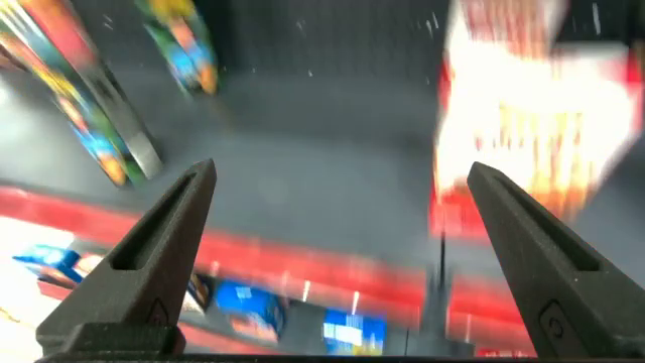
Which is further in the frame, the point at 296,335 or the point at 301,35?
the point at 296,335

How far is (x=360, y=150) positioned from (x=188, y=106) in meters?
0.28

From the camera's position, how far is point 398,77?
1.595ft

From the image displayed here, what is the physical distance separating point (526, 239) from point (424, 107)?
0.37 m

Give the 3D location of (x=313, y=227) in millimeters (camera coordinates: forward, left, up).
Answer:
(318, 7, -44)

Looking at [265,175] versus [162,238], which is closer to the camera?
[162,238]

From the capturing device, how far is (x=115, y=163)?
1.174ft

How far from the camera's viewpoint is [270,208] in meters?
0.34

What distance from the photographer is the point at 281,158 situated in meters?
0.39

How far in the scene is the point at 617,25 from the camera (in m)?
0.37

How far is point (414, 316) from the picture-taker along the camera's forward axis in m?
0.28

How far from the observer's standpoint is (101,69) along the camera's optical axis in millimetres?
300

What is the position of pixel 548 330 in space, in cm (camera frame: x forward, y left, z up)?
(8.0, -5.6, -3.6)

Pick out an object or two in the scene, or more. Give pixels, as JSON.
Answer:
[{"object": "red-and-white wafer box", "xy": [534, 121]}]

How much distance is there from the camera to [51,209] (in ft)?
1.24

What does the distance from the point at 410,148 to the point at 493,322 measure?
198mm

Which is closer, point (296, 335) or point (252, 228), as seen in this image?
point (252, 228)

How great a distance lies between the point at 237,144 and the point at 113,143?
5.30 inches
